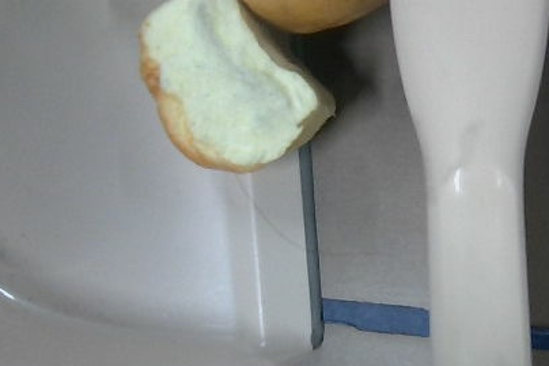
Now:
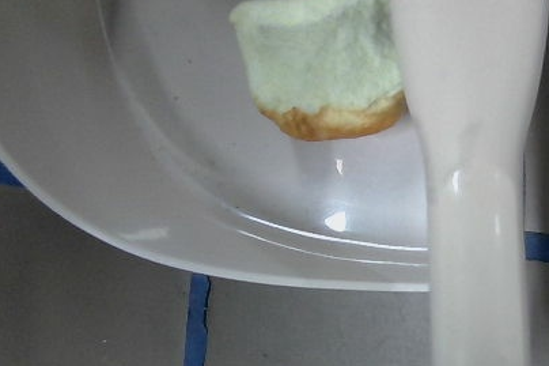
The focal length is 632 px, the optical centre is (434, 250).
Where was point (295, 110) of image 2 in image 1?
moved
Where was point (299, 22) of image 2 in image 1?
moved
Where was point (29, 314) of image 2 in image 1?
out of view
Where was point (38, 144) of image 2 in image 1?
out of view
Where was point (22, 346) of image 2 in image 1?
out of view
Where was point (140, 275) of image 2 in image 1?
out of view
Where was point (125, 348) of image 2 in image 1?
out of view
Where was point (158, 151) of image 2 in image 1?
out of view
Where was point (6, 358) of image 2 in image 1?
out of view
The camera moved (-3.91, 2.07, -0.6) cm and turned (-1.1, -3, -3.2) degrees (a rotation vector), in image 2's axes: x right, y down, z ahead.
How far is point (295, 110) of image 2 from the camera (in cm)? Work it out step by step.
In image 1: it moved, so can't triangulate
Estimated depth ≈ 20.6 cm
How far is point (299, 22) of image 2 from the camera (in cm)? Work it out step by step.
In image 1: it moved, so can't triangulate
Estimated depth ≈ 19.9 cm
